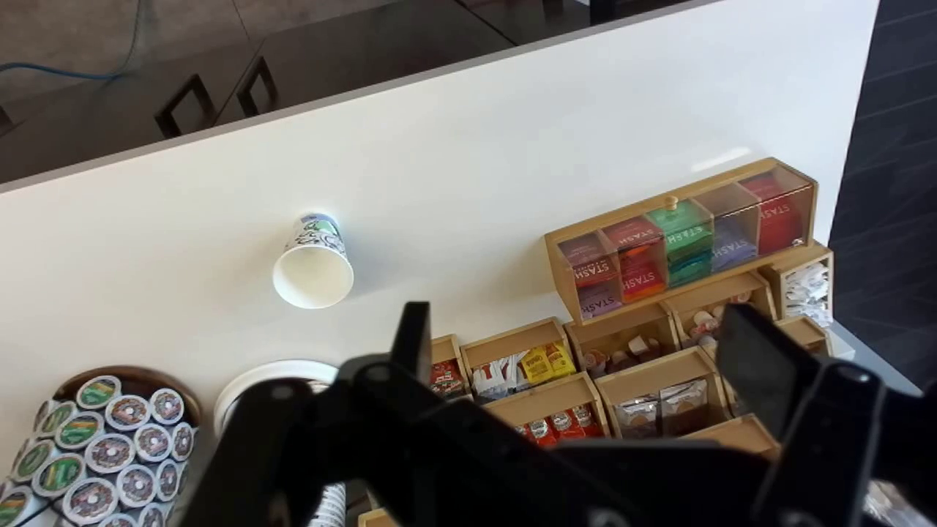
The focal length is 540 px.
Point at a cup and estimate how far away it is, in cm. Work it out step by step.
Location: (313, 273)
Edges: (296, 306), (338, 229)
Apparent span = √((338 - 296)² + (306 - 229)²) = 88 px
Physical span ≈ 10.3 cm
Depth = focal length · physical span / apparent span = 540 · 10.3 / 88 = 63.2 cm
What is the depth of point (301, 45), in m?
1.06
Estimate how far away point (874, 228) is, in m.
1.93
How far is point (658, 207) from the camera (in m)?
0.77
